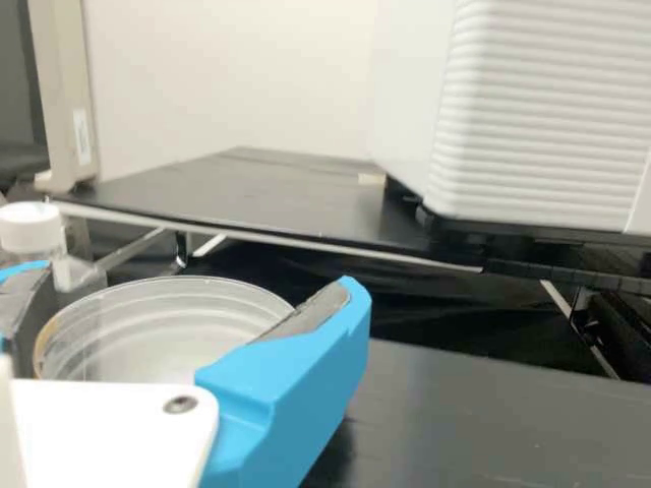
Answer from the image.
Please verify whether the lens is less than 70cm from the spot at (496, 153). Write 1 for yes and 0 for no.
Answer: 1
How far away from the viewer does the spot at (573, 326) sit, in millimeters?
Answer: 619mm.
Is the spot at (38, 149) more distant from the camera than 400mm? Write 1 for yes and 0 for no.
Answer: 1
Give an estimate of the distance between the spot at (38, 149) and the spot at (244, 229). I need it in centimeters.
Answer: 26.9cm.
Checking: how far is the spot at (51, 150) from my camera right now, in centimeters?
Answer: 40.5cm.
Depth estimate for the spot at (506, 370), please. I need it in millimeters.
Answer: 200mm.
